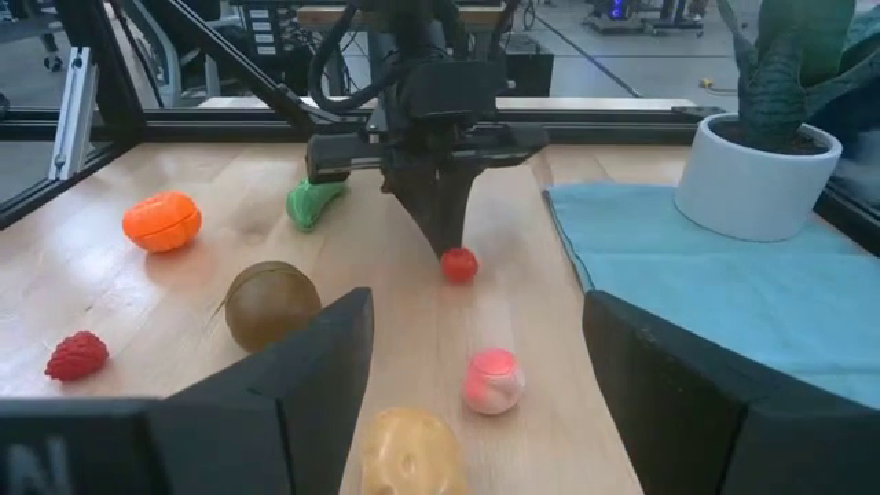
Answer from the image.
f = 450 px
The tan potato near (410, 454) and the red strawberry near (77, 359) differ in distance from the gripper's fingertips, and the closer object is the tan potato.
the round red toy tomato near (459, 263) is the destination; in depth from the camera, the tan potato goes farther
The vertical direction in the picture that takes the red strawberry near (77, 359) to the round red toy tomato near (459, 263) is up.
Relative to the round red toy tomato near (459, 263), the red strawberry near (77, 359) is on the left in the image.
